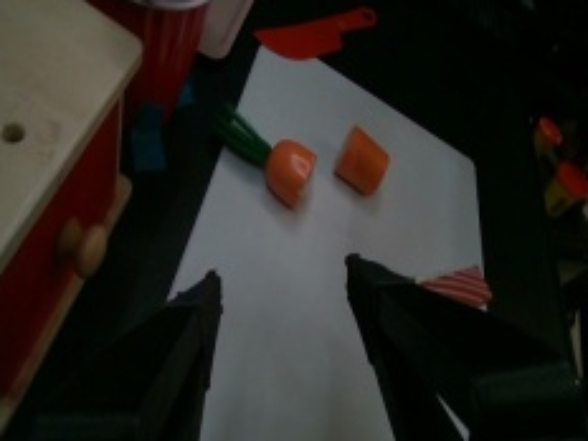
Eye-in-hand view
Operator: Any idea how wide the carrot at pixel (363, 166) is (mm)? Roughly is fine.
Robot: 43 millimetres
